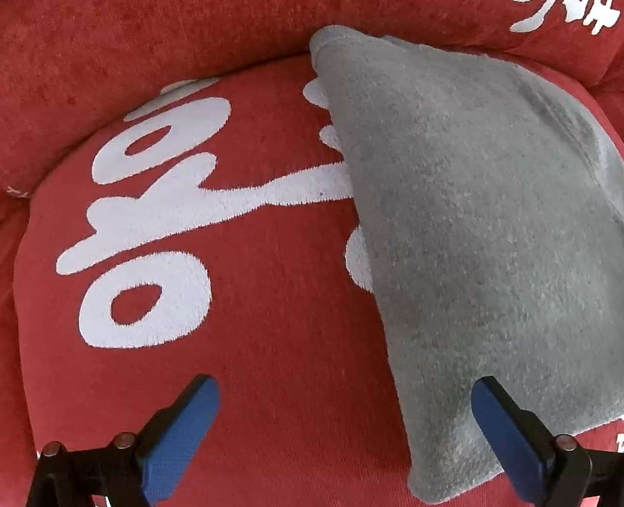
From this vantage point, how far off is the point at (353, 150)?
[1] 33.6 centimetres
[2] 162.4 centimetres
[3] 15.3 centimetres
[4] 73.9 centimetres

[3] 15.3 centimetres

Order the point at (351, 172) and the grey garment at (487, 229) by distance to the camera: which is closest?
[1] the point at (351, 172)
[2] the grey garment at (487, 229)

[2] the grey garment at (487, 229)

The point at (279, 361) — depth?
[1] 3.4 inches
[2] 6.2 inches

[2] 6.2 inches

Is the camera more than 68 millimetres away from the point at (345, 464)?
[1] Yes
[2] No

[1] Yes

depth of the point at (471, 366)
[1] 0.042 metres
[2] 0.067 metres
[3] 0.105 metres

[3] 0.105 metres

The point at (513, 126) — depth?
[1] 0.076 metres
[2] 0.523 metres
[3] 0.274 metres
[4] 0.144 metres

[4] 0.144 metres

